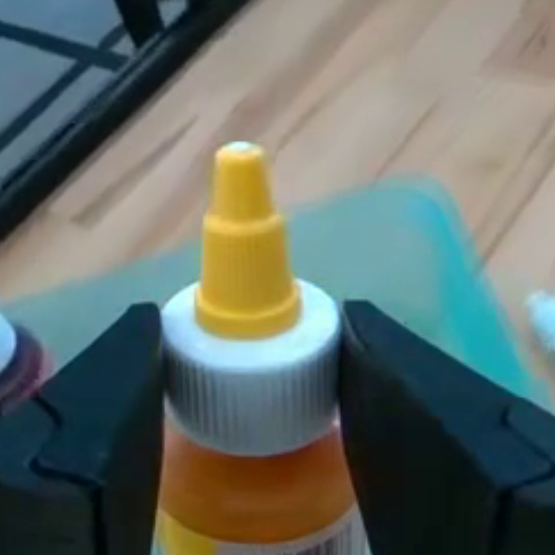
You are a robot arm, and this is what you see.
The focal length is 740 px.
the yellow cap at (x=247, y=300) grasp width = 1 cm
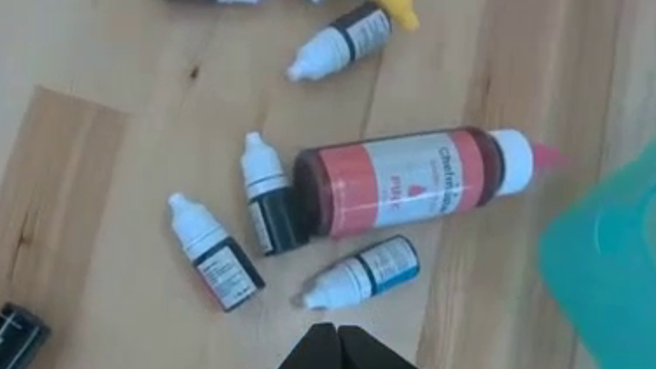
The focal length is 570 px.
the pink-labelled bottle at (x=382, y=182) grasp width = 3 cm
